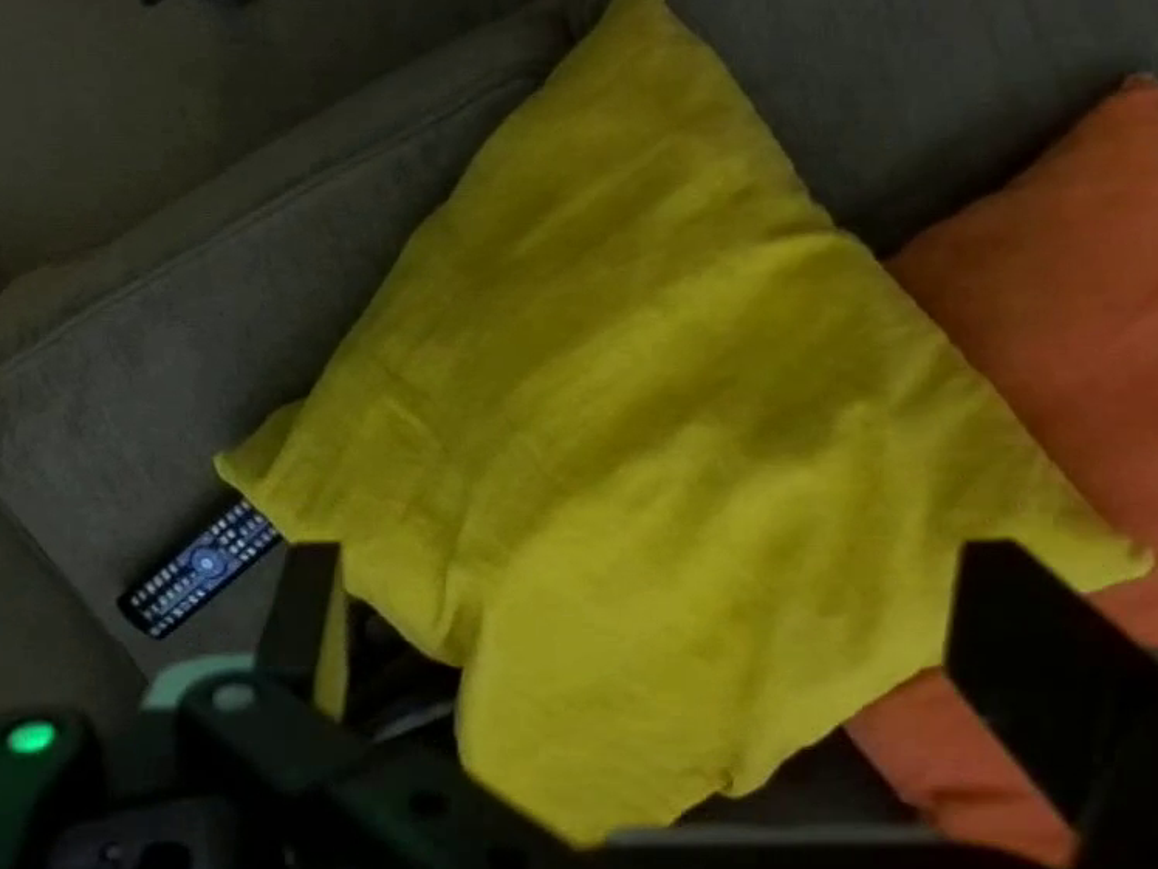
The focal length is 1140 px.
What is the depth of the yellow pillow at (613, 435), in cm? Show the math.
Physical size ≈ 37.3 cm
Endpoints: (426, 218), (853, 713)
Apparent size = √((853 − 426)² + (713 − 218)²) = 654 px
Depth = focal length × physical size / apparent size = 1140 × 37.3 / 654 = 65.0 cm
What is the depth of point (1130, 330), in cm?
58.3
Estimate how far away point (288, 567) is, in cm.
14.7
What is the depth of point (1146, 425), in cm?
57.6
